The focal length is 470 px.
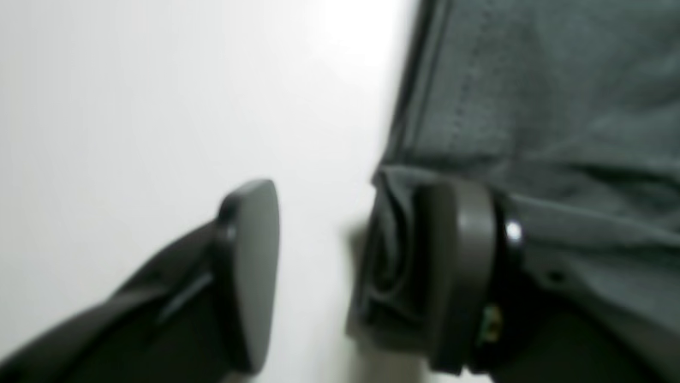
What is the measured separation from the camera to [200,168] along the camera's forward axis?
0.127 metres

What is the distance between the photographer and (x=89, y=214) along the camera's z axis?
0.124 metres

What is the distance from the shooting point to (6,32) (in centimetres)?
12.5

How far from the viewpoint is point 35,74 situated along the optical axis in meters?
0.125

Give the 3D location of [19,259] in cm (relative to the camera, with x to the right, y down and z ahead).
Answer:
(-8.2, 1.8, 12.1)

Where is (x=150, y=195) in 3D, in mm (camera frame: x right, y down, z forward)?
(-50, 1, 126)

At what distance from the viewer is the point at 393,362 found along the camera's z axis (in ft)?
0.422

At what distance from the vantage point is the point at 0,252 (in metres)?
0.121

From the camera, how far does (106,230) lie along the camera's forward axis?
0.406 feet

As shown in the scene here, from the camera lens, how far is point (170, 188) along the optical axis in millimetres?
126

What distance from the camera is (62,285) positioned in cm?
12.2

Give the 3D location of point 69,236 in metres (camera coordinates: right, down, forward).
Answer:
(-0.070, 0.012, 0.123)
